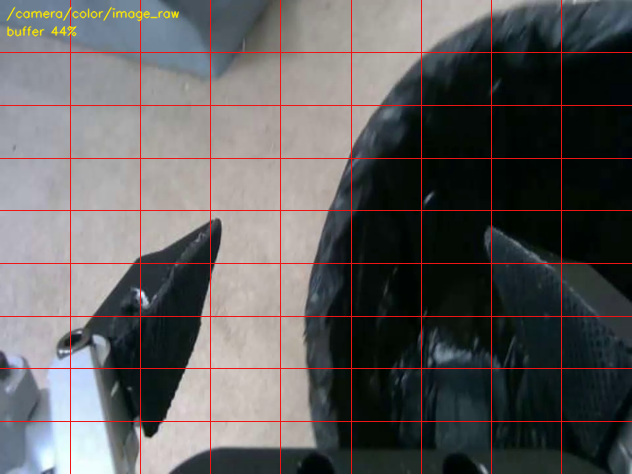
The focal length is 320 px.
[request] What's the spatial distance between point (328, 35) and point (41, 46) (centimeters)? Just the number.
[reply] 70.9
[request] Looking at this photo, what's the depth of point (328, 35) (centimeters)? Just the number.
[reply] 59.2
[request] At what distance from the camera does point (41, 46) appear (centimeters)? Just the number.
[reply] 77.0
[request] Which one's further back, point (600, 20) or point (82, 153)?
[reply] point (82, 153)
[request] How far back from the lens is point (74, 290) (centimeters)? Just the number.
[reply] 46.4
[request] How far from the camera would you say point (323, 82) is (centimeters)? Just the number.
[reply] 54.5
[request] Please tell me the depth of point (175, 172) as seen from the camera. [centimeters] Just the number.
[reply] 52.5
